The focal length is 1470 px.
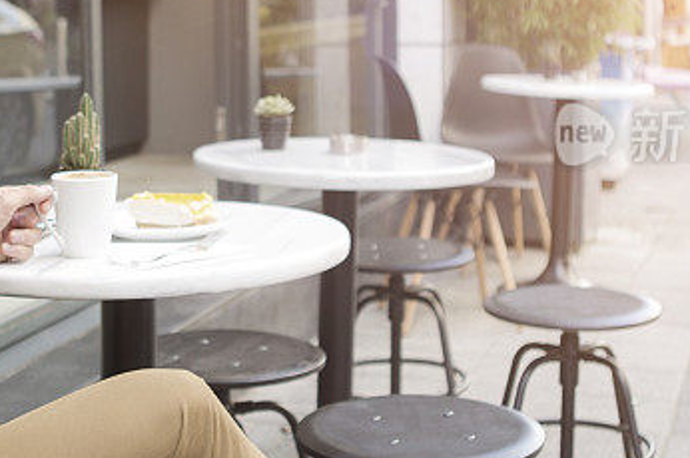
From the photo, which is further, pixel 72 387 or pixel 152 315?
pixel 72 387

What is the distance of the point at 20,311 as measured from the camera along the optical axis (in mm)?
3831

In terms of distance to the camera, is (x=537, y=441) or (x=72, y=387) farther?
(x=72, y=387)

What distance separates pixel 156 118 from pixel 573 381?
15.3 ft

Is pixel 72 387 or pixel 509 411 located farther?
pixel 72 387

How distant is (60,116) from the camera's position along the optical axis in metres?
4.65

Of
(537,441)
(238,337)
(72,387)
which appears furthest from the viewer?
(72,387)

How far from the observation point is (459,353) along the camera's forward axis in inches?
220

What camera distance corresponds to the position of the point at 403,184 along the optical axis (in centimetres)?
332

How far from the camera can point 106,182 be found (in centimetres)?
217

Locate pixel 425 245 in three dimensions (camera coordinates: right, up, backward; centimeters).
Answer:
(25, -5, -465)

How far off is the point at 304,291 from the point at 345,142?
1.90 metres

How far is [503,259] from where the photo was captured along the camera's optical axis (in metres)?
6.25

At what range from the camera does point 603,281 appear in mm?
6951

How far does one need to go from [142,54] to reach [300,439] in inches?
227

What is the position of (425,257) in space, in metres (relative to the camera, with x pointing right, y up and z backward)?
(0.24, -0.09, -4.48)

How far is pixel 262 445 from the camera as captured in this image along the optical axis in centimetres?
436

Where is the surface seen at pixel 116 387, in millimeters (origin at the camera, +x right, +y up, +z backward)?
(-295, -205, -1891)

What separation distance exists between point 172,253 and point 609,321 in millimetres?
1608

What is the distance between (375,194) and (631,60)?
2447mm

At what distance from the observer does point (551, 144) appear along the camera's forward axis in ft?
21.6

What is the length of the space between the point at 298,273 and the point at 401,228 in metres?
4.54

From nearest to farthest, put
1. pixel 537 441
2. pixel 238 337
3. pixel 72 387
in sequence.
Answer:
pixel 537 441 → pixel 238 337 → pixel 72 387
